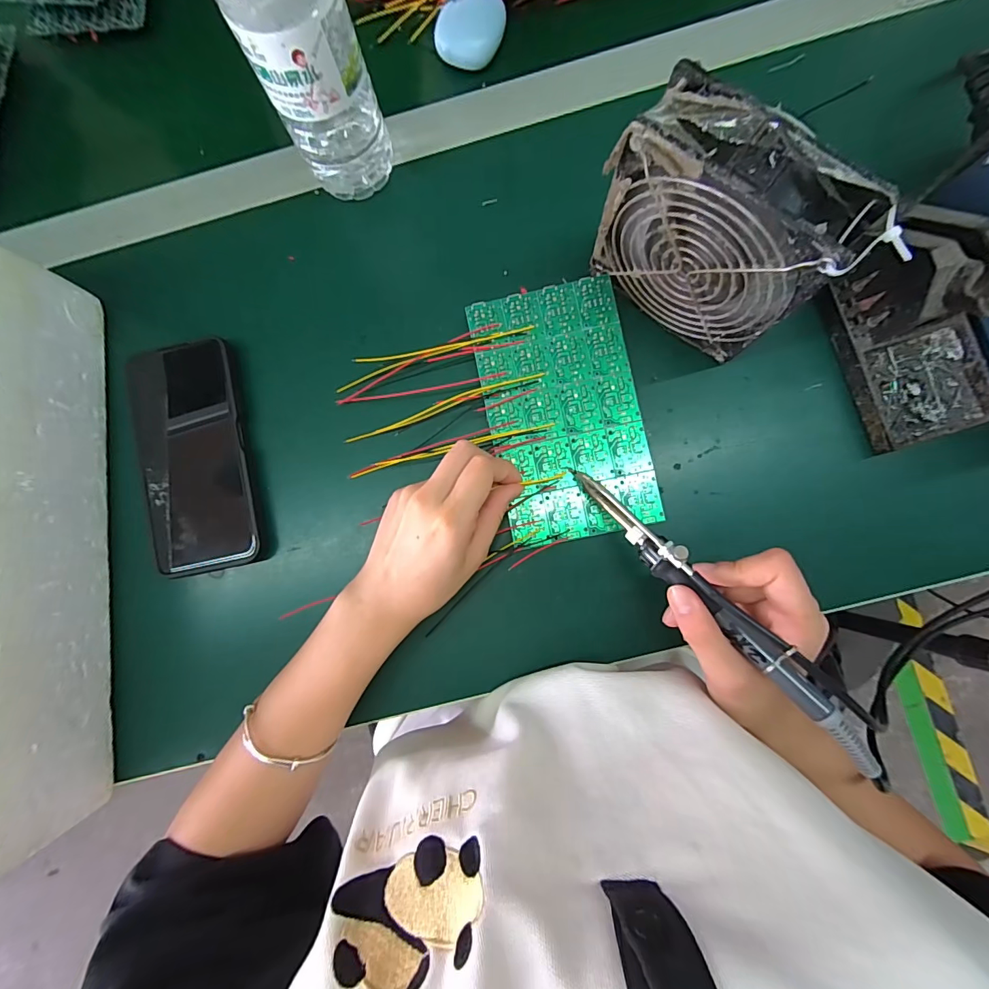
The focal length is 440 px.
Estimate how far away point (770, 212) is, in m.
0.229
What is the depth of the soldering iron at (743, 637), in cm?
24.2
